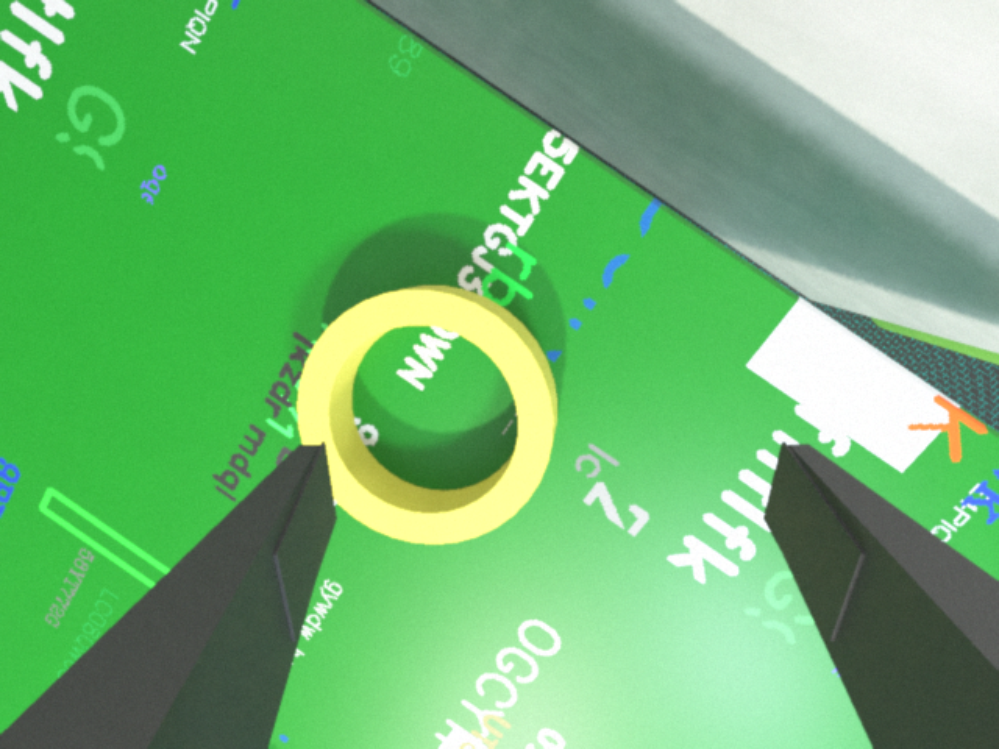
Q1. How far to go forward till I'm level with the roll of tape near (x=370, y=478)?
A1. 11.9 cm.

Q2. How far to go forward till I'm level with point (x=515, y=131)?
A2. 16.1 cm.

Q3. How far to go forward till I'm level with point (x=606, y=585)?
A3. 10.5 cm.

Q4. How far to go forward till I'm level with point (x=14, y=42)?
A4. 20.4 cm.

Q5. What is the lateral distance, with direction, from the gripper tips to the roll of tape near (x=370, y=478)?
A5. 6.3 cm to the left.

